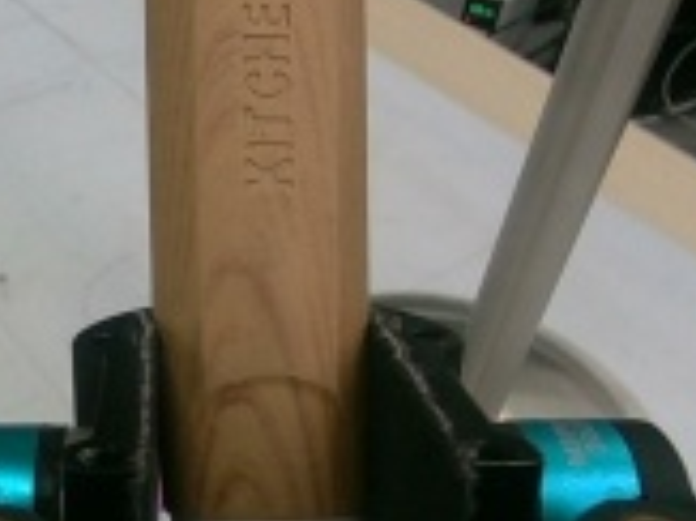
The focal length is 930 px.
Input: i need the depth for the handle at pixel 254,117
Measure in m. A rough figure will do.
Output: 0.09
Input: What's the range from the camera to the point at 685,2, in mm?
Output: 1609
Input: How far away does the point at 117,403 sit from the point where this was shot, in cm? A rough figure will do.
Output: 8
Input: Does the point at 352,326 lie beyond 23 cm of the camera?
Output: no
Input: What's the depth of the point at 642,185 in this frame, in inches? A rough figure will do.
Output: 18
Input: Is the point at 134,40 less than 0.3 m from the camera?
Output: no
